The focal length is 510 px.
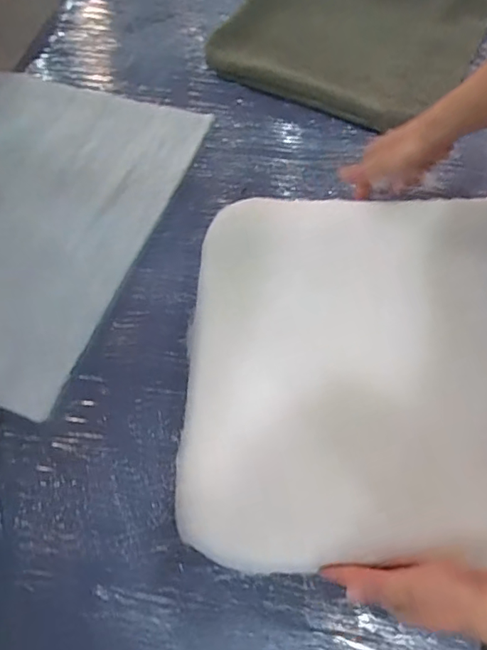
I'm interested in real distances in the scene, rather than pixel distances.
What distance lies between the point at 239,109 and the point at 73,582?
75.4 cm

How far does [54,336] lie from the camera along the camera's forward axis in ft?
2.402

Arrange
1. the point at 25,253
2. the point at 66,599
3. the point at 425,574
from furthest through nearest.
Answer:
the point at 25,253
the point at 66,599
the point at 425,574

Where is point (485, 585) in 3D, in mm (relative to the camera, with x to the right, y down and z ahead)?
(202, 217, 411)

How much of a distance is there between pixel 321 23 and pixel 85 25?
1.566ft

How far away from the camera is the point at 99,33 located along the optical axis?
40.31 inches

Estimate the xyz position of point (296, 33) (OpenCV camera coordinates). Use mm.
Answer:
(100, -538, 925)

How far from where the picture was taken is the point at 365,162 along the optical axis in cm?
63.7

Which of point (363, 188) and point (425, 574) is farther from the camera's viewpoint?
point (363, 188)

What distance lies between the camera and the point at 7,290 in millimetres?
765

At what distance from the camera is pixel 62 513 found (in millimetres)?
619

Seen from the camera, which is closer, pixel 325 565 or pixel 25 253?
pixel 325 565

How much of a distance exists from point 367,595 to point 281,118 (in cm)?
74.2

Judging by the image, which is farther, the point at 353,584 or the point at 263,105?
the point at 263,105

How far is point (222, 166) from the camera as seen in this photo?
84.7 cm

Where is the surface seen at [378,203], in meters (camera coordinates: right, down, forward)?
(0.189, -0.169, 0.691)

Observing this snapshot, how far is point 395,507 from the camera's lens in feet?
1.697

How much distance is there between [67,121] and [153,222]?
26.8 centimetres

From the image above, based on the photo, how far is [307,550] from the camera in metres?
0.506

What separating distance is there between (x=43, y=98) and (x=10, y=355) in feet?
1.677

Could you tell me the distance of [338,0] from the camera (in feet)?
3.034

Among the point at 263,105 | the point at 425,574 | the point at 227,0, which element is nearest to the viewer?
the point at 425,574

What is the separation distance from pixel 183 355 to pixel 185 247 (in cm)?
17.3
